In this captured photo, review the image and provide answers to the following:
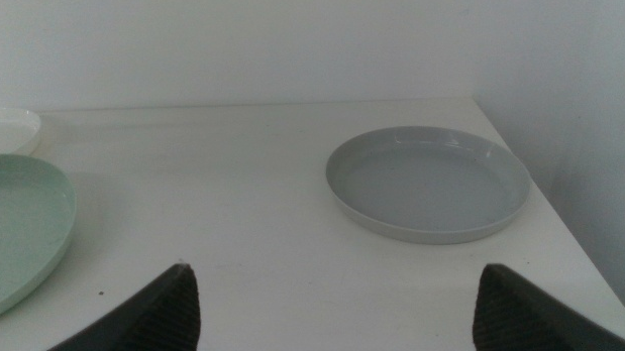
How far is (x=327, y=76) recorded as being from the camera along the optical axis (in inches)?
23.85

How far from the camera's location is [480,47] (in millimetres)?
585

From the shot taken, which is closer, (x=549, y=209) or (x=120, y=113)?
(x=549, y=209)

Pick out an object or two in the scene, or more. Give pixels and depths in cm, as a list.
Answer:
- mint green bowl (20, 233): 38.8 cm
- grey bowl (426, 183): 43.9 cm
- cream-white bowl (10, 128): 55.5 cm

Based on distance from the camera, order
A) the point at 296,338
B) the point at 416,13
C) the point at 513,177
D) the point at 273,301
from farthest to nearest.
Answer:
the point at 416,13 > the point at 513,177 > the point at 273,301 > the point at 296,338

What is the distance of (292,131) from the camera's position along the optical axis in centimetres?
55.4

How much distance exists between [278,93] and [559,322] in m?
0.560

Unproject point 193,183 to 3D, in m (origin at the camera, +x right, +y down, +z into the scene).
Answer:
(-0.120, 0.008, 0.459)

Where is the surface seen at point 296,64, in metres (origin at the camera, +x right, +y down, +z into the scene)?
(-0.021, -0.146, 0.598)

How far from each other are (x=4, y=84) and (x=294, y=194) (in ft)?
1.504

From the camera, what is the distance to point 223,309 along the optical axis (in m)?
0.319

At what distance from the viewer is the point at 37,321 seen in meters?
0.312

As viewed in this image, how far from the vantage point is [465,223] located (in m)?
0.386

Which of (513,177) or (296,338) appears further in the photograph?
(513,177)

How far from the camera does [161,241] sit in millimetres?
382

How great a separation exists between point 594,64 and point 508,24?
0.117m

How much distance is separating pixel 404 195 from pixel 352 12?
0.261 meters

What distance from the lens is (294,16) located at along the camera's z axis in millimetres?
565
